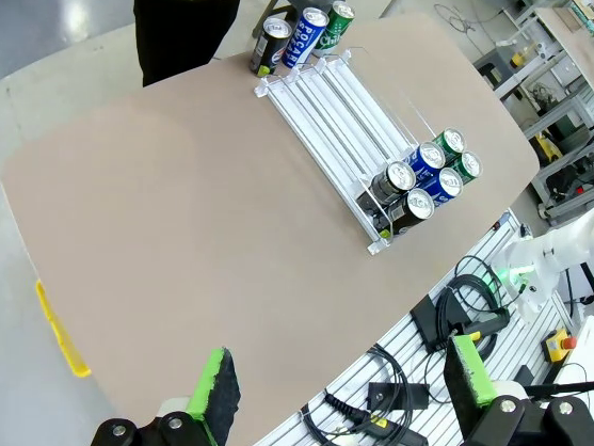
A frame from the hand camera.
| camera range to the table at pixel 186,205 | 59.2 cm |
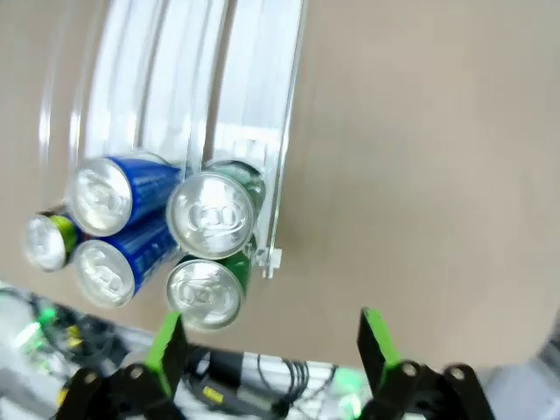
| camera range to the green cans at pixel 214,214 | 17.6 cm |
